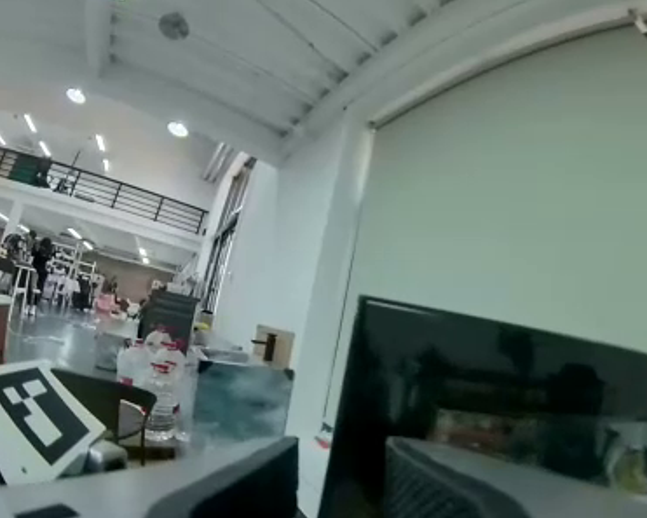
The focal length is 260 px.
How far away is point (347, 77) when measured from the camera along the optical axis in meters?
1.861

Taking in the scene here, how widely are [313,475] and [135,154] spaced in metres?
7.865

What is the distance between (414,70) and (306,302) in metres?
1.573

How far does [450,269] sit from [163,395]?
1.879 m

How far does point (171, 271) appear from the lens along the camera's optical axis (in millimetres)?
6892

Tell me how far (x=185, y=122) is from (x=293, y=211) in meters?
1.371

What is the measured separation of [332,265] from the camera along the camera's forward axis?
5.201 feet

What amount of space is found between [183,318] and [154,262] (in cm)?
533.9

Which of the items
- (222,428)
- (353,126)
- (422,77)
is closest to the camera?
(222,428)

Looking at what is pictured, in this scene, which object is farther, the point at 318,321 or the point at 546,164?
the point at 318,321

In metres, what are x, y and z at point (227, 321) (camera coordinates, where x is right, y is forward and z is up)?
(-1.071, 2.780, -0.671)

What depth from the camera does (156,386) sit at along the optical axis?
4.817 feet

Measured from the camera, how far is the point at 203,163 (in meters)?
6.956

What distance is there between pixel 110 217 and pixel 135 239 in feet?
2.735

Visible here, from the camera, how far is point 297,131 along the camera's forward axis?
93.97 inches

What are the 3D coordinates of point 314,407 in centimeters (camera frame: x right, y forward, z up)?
(-6.2, 137.8, -85.9)

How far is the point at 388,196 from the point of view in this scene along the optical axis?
1548 mm

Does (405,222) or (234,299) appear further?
(234,299)

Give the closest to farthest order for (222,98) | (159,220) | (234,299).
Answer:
(222,98), (234,299), (159,220)

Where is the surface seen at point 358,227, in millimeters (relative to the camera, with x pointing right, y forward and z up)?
(223, 1700, 205)

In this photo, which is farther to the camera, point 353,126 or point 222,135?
point 222,135

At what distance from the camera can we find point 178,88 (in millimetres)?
2158

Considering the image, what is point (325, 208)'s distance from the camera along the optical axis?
5.463ft
